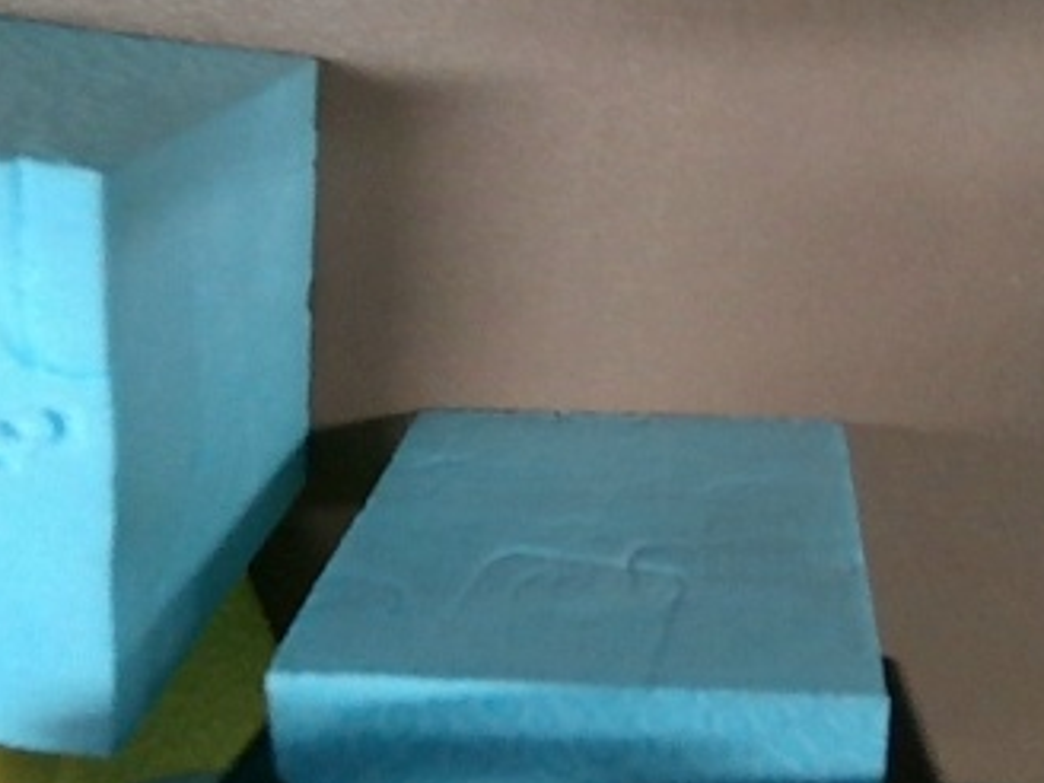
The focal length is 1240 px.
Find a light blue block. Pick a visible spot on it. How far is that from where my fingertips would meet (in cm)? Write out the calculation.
Where the fingertips would meet: at (604, 750), depth ≈ 16.4 cm
Light blue block: at (577, 682), depth ≈ 11.8 cm
Ahead = object depth − fingertip depth = 11.8 − 16.4 = -4.6 cm
Right of the fingertips ≈ 0.0 cm
Down from the fingertips ≈ -2.4 cm
Straight-line distance = √(ahead² + right² + down²) = √((-4.6)² + 0.0² + (-2.4)²) = 5.2 cm
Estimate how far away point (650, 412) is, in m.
0.17
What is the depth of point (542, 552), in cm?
13.9
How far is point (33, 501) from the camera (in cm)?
11.3
